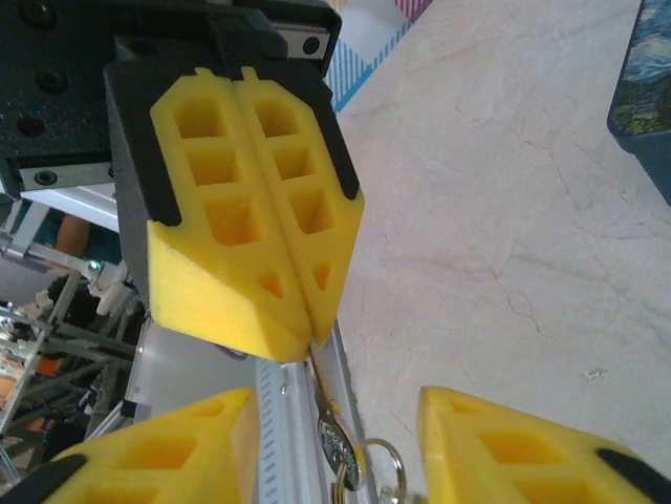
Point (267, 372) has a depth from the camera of 46cm.
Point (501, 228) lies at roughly 30cm from the camera.
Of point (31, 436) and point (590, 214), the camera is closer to point (590, 214).
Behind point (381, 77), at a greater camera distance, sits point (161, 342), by 25cm.
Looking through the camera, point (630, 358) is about 21cm away.
